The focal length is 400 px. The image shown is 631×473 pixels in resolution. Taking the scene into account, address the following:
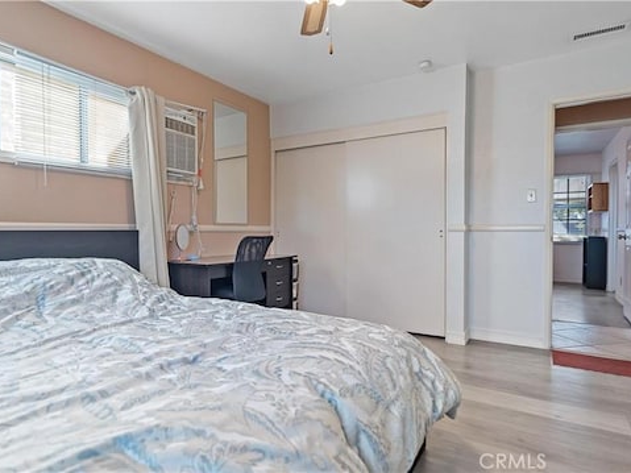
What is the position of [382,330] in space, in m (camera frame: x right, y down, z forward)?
(0.26, 0.37, 1.58)

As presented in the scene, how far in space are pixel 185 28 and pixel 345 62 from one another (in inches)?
51.5

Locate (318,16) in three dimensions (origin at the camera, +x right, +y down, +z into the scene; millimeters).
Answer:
(11, -1056, 1925)

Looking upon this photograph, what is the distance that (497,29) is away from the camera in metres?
2.85

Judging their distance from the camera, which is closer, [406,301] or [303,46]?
[303,46]

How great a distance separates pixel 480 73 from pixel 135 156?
2976mm

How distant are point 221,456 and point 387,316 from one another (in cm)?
333

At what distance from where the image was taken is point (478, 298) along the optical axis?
360cm

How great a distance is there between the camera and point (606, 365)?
291 centimetres

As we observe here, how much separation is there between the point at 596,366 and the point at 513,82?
7.64 ft

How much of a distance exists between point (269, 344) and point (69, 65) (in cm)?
239

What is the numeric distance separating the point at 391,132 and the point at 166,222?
2188mm

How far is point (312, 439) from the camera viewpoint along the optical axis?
0.82 m

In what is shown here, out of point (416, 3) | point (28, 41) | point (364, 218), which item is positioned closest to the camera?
point (416, 3)

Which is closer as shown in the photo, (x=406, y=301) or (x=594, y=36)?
(x=594, y=36)

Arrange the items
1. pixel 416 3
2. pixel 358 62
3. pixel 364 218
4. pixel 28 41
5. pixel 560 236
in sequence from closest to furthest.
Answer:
pixel 416 3 < pixel 28 41 < pixel 358 62 < pixel 364 218 < pixel 560 236

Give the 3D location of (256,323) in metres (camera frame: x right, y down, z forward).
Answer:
(-0.24, 0.35, 1.62)

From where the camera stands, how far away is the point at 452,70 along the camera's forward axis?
11.4ft

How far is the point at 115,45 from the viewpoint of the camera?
283 cm

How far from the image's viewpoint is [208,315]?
179 cm

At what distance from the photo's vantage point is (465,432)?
6.33ft

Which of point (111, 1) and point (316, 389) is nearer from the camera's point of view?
point (316, 389)

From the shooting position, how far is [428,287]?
3.68m
